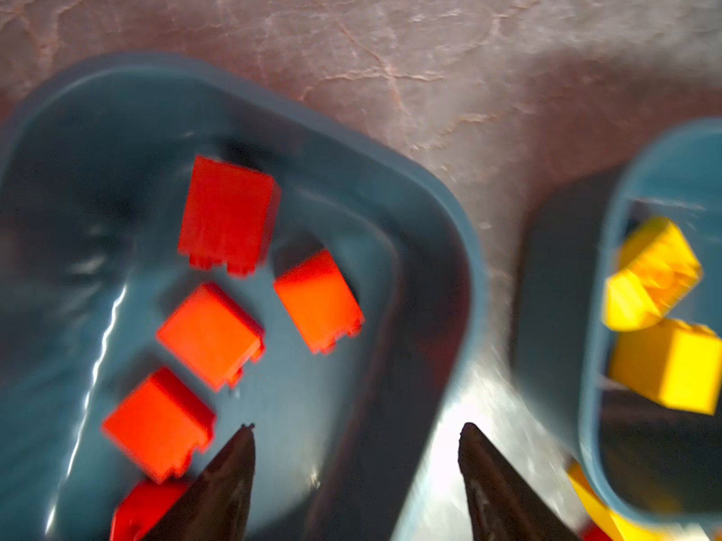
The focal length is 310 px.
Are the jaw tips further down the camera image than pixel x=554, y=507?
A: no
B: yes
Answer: A
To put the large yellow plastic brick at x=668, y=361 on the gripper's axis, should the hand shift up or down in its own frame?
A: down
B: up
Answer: A
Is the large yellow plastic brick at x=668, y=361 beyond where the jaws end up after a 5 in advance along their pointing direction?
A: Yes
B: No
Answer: B
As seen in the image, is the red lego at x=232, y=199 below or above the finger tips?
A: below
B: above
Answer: B
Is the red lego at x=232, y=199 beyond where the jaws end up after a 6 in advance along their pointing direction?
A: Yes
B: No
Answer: B
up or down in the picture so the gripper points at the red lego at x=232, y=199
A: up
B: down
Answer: A
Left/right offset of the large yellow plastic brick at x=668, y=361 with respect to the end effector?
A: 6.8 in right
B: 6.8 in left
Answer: A
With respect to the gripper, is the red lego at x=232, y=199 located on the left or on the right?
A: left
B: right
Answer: A
